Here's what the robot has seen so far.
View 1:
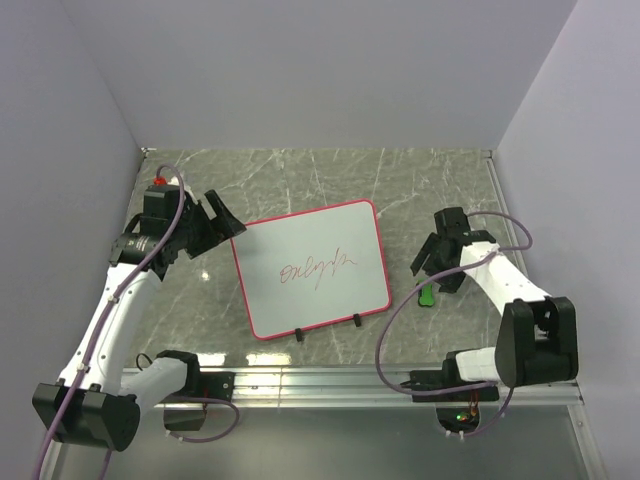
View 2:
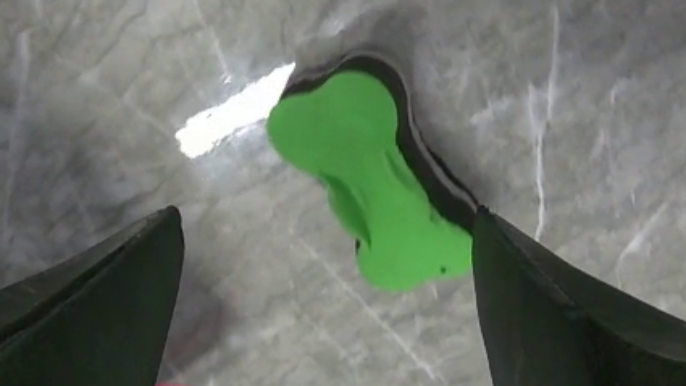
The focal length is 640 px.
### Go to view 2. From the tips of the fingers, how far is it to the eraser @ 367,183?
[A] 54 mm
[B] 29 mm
[B]

